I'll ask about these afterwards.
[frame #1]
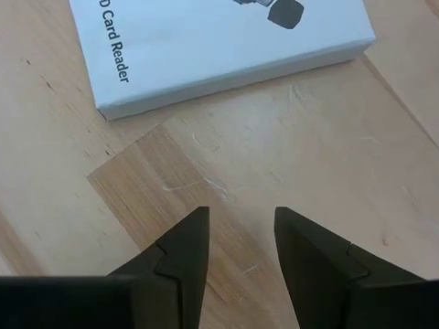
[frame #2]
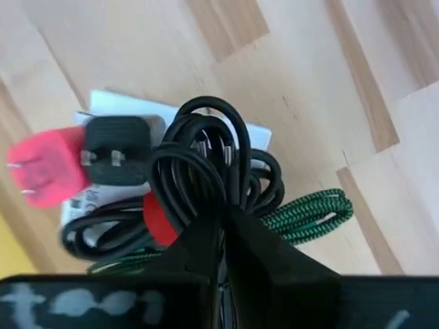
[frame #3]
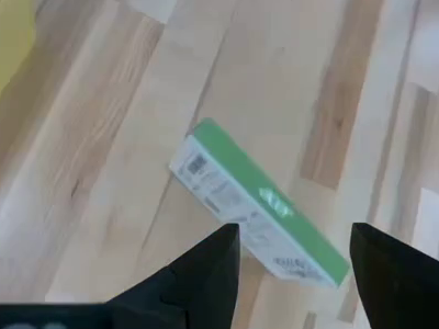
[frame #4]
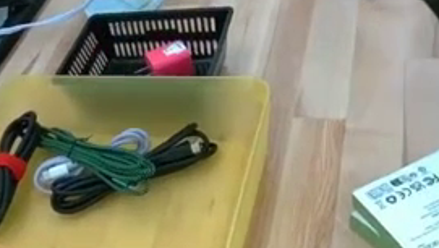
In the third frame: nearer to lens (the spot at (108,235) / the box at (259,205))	The box at (259,205)
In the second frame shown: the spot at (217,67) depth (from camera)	0.192 metres
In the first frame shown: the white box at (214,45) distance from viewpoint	0.111 metres
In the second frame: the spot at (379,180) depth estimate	0.204 metres
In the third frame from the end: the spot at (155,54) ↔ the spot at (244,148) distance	0.107 metres
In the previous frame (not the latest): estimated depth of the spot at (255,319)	0.256 metres
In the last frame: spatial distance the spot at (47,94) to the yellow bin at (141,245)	0.178 metres
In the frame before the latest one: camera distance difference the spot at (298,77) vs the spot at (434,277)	0.242 metres
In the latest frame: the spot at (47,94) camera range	0.483 metres
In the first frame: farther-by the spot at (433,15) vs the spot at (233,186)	0.021 metres
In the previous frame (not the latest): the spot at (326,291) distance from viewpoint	0.274 metres
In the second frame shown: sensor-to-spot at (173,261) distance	0.065 metres
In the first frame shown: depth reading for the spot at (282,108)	0.127 metres
